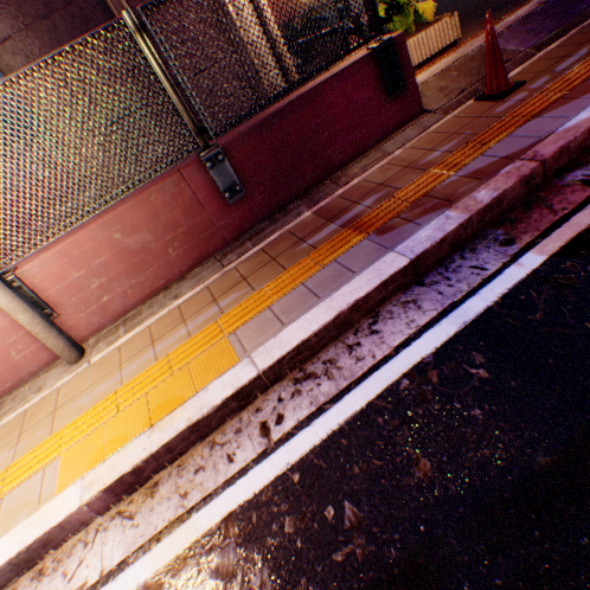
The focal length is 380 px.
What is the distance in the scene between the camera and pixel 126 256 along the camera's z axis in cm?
399

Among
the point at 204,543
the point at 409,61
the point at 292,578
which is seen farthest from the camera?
the point at 409,61

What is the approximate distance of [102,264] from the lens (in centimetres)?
392

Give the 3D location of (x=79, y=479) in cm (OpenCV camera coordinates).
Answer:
(-147, 125, 263)

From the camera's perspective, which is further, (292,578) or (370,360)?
(370,360)

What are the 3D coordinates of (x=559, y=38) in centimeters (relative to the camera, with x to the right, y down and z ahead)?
(343, -333, 480)

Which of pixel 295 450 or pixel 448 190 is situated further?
pixel 448 190

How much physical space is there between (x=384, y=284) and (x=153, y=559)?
2226mm

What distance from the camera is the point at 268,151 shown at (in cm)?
416

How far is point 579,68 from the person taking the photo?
391 centimetres

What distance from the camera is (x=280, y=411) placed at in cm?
255

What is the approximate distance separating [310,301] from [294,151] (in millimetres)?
2148

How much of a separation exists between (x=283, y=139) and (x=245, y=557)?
3790 mm

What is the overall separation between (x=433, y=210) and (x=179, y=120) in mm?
2462

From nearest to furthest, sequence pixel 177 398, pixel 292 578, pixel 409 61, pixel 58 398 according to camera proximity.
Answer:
pixel 292 578 → pixel 177 398 → pixel 58 398 → pixel 409 61

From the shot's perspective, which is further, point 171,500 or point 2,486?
point 2,486

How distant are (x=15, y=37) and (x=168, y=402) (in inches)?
171

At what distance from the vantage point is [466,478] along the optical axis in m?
1.78

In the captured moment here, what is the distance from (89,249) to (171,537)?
9.15 feet

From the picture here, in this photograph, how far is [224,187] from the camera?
404 centimetres

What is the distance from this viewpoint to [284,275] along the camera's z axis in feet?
11.2

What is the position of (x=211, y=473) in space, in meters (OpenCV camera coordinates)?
(-0.53, 1.12, 2.43)

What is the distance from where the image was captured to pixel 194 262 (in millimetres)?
4316
